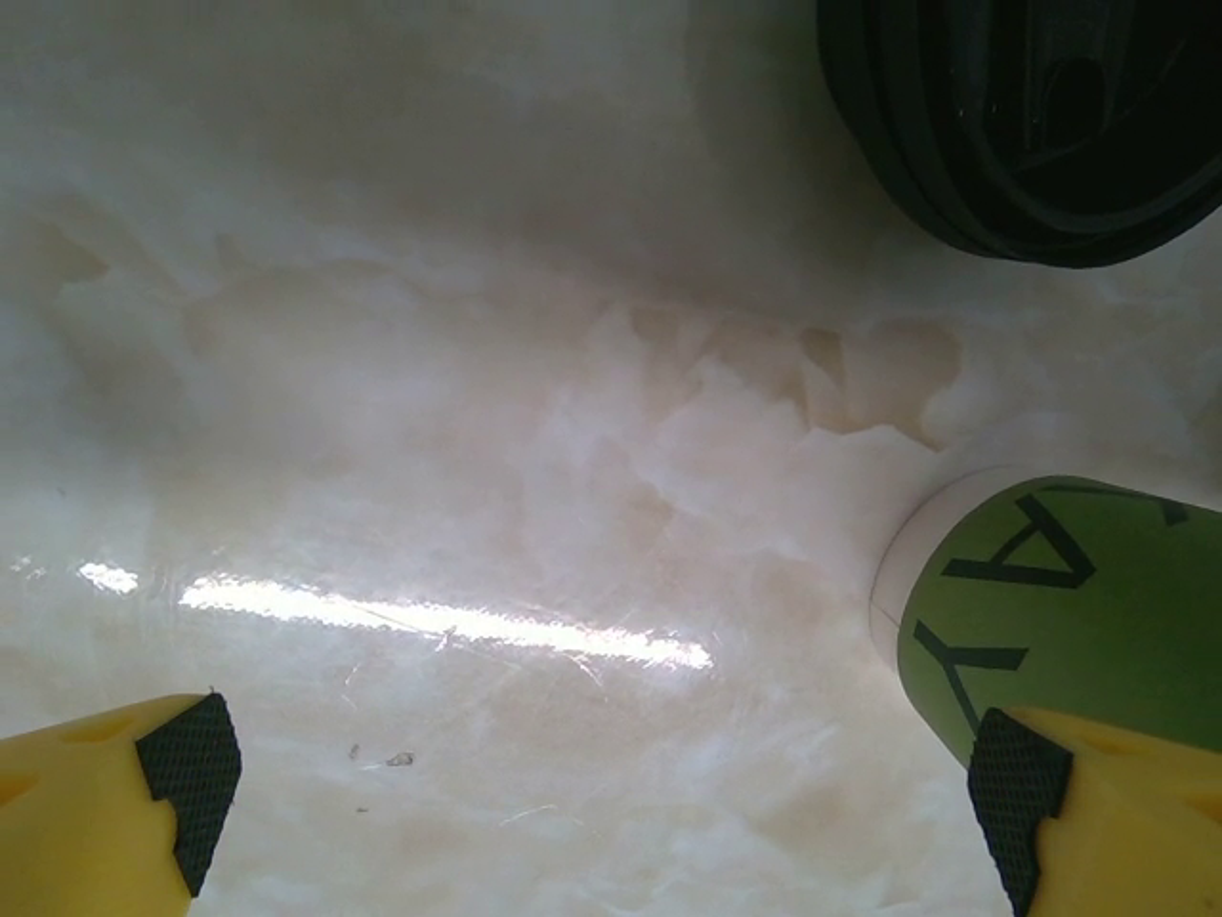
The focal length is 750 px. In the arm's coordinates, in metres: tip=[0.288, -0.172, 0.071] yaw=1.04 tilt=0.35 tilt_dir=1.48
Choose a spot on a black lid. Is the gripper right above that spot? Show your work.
Black lid: at (1045, 132)
Where the gripper would land: (510, 552)
Error right in the image ≈ 0.090 m
Error up in the image ≈ 0.077 m
Image right, in the arm's axes = (cos(yaw), sin(yaw)) = (cos(1.04), sin(1.04)) = (0.506, 0.862)
Image up, in the arm's axes = (-sin(yaw), cos(yaw)) = (-0.862, 0.506)
Move = error right × image right + error up × image up = 0.090 × (0.506, 0.862) + 0.077 × (-0.862, 0.506) = (-0.021, 0.117) m
Target = tip + move = (0.288, -0.172) + (-0.021, 0.117) = (0.267, -0.055) m
Distance to move = √((-0.021)² + 0.117²) = 0.119 m
Lined up (within 0.02 m)? 0.119 ≥ 0.02, so no
